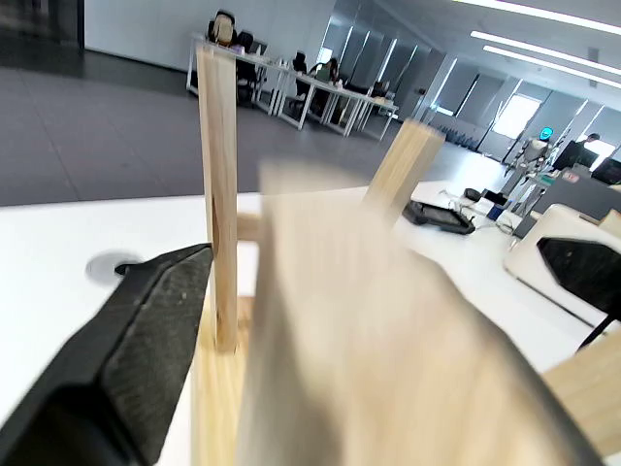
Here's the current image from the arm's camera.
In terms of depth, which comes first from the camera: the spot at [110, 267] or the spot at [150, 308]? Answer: the spot at [150, 308]
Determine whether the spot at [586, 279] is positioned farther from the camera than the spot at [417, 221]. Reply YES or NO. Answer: NO
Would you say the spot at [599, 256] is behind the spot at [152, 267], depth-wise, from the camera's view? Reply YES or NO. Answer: YES
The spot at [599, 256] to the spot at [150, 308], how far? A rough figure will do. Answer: about 8 in
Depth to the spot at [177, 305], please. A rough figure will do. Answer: about 3 in
